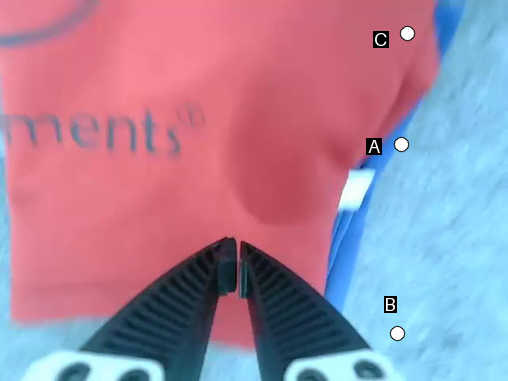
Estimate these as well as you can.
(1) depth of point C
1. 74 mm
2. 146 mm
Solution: 2
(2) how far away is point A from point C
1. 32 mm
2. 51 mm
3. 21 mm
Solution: 2
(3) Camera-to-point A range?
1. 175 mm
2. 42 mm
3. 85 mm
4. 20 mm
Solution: 1
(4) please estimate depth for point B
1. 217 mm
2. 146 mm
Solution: 1
